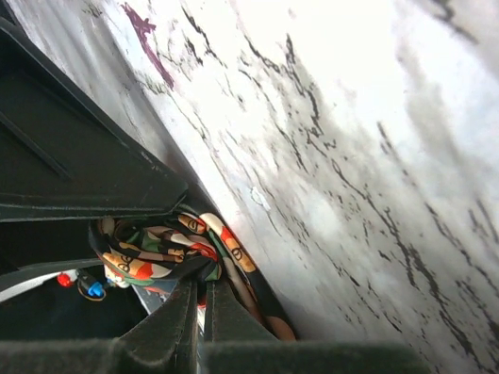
How far am I from the cloth seen at 186,244, measured at the fingertips?
Answer:
About 23 millimetres from the cloth seen at 186,244.
